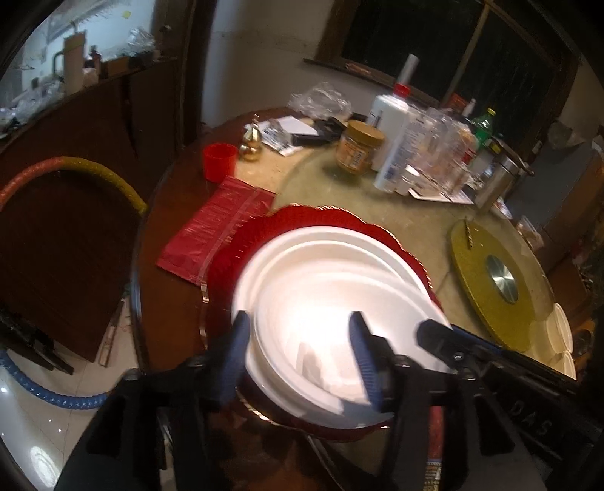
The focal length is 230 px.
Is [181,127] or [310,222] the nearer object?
[310,222]

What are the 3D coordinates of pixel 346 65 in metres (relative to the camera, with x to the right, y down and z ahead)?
(0.297, -1.192, 1.078)

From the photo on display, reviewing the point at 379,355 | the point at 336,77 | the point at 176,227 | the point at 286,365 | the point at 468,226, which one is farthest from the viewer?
the point at 336,77

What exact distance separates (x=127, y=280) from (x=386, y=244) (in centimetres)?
111.5

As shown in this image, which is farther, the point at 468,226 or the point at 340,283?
the point at 468,226

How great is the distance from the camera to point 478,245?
386 millimetres

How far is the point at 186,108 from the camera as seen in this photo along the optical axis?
118.5 cm

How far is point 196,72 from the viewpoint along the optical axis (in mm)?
1009

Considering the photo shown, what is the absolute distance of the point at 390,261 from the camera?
0.611 feet

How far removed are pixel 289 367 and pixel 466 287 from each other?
0.337 metres

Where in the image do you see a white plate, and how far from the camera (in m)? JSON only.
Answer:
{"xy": [313, 242], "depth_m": 0.179}

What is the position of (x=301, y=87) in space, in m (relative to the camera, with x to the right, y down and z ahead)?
(0.013, -1.114, 1.248)

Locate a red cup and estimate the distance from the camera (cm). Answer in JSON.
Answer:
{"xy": [219, 161], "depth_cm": 30.3}

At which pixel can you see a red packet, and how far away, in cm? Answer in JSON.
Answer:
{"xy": [223, 230], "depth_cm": 25.8}

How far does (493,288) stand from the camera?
1.044 feet

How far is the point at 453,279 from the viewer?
332mm

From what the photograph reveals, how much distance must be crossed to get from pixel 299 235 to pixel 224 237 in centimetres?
11.6

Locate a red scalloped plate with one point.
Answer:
(302, 223)

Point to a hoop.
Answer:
(94,170)

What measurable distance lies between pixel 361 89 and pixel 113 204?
151.2cm

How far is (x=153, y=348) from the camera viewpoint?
0.568ft

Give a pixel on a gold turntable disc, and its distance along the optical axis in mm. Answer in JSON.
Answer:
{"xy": [491, 272], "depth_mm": 341}

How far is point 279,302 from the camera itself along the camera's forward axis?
14.9 centimetres
